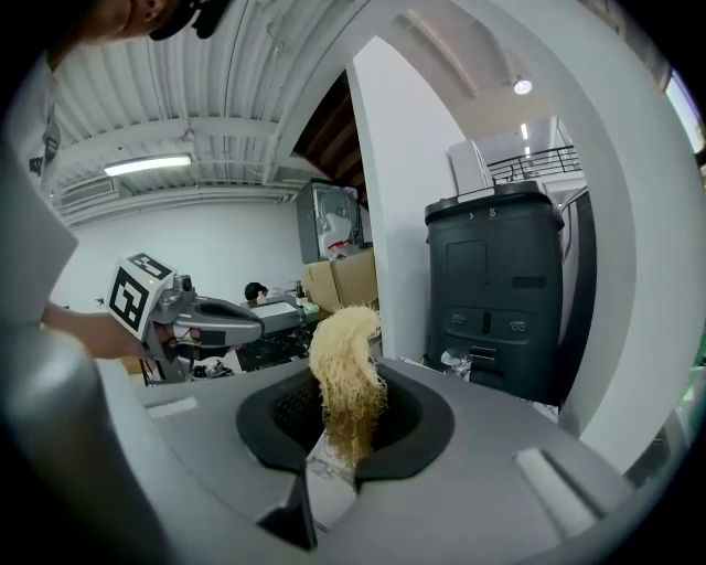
From the lens, the surface at (488, 240) is about 0.49 metres away.
From the lens, the surface at (353, 408) is about 0.08 metres away.
From the lens, the surface at (343, 206) is about 1.68 metres away.
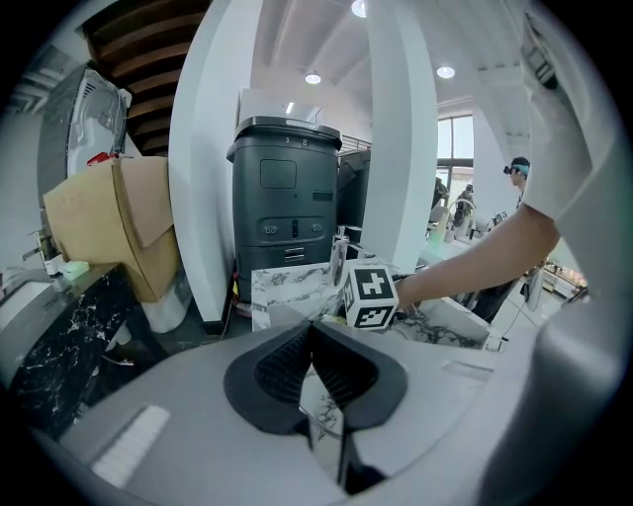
From the lens, the surface at (238, 255) is about 0.71 metres away.
From the lens, the surface at (349, 121) is about 4.40 metres away.
From the lens, the surface at (409, 184) is about 0.47 metres away.
